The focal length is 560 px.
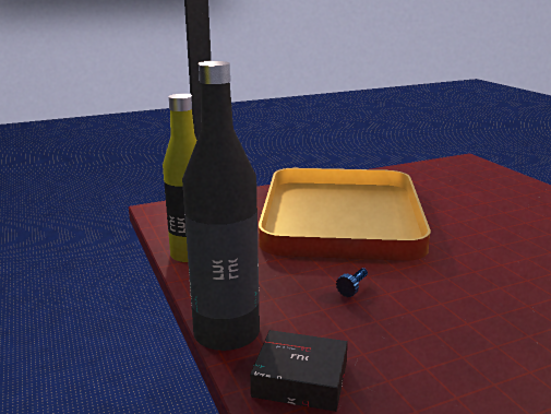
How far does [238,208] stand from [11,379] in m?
1.525

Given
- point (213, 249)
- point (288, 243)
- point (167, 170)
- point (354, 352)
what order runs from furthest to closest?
point (288, 243)
point (167, 170)
point (354, 352)
point (213, 249)

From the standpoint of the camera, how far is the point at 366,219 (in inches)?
36.57

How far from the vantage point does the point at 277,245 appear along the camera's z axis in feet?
2.664

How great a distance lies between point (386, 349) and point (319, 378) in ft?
0.389

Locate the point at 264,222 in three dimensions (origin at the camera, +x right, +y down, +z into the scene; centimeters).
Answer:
(-1.7, 2.4, 88.8)

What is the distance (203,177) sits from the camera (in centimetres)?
54.5

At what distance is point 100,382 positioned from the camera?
1.735m

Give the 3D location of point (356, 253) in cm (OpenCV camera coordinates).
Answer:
(11.5, 6.7, 80.4)

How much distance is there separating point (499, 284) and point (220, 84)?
1.502 feet

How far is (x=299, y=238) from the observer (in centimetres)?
80.3

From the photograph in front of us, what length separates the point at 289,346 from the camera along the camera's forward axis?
0.573 m

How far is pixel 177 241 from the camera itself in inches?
31.19

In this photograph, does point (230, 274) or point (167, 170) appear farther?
point (167, 170)

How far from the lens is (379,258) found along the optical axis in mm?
803

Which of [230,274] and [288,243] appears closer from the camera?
[230,274]

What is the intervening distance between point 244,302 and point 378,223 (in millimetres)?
377
